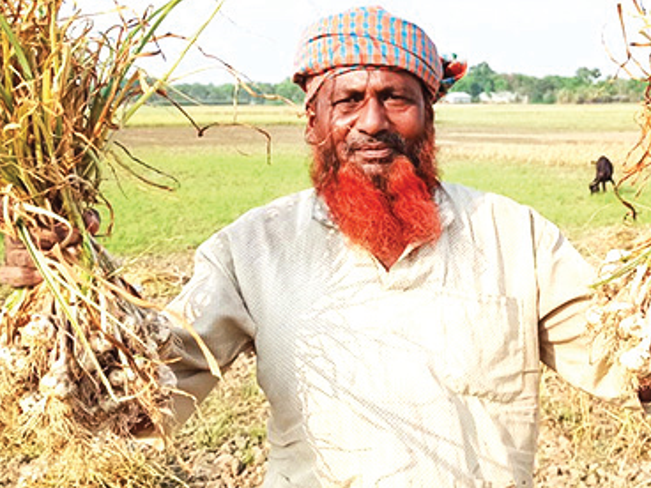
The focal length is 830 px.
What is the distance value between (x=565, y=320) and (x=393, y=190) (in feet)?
1.66

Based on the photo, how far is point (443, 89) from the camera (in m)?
2.38

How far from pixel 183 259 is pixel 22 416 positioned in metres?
8.30

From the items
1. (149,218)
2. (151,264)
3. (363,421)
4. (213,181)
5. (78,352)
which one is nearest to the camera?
(78,352)

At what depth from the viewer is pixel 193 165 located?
2338 centimetres

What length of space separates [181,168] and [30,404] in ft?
69.2

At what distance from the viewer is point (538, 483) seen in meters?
3.89

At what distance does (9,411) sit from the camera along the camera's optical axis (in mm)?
1527

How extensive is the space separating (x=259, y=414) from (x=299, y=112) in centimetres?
305

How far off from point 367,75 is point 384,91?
59 mm

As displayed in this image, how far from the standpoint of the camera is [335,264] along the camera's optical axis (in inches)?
74.8

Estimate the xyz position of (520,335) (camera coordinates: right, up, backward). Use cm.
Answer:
(44, -21, -187)

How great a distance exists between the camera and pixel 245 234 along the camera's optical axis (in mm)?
1931

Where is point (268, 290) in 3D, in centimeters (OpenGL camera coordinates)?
(-13, -10, -187)

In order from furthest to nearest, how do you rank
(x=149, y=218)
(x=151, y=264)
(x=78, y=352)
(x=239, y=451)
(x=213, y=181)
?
(x=213, y=181)
(x=149, y=218)
(x=151, y=264)
(x=239, y=451)
(x=78, y=352)

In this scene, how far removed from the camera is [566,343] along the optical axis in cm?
194

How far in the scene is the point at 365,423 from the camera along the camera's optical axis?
1.78 m

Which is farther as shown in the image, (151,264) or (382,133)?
(151,264)

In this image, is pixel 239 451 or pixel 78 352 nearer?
pixel 78 352

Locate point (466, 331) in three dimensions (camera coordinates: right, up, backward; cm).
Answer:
(31, -19, -182)

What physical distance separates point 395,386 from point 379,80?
765 millimetres

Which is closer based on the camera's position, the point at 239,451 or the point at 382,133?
the point at 382,133

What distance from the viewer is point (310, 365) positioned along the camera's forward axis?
1.83m
